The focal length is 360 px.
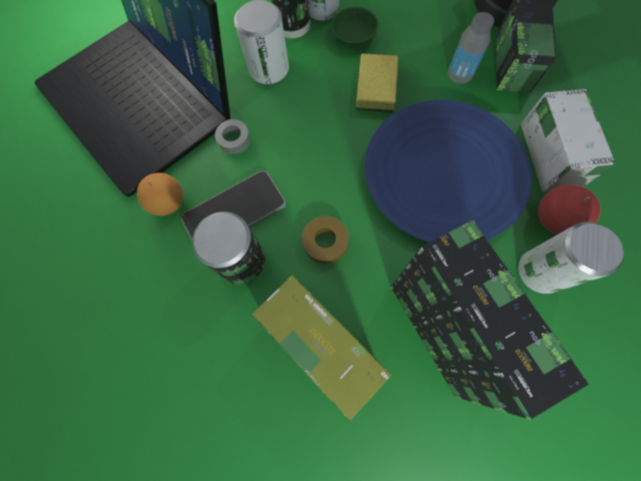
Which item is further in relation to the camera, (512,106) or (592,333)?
(512,106)

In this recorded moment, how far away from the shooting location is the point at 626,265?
53.3 centimetres

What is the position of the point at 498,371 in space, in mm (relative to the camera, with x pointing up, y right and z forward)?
(-113, 153, 312)

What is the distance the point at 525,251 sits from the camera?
0.545 metres

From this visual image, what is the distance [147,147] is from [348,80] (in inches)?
14.63

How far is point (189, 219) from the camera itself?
574 millimetres

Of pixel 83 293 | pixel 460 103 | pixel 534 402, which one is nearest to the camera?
pixel 534 402

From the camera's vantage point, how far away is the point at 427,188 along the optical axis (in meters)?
0.579

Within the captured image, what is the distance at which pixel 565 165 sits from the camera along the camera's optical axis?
0.515 metres

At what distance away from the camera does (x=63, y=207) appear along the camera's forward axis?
59.8cm

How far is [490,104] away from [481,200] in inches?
7.36

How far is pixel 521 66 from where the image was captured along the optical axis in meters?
0.585

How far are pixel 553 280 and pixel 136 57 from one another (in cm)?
78.2

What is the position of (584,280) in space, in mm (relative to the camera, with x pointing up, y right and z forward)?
(-47, 316, 435)

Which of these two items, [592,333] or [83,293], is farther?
[83,293]

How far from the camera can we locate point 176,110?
2.083 ft

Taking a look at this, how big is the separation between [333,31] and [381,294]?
48.4 centimetres
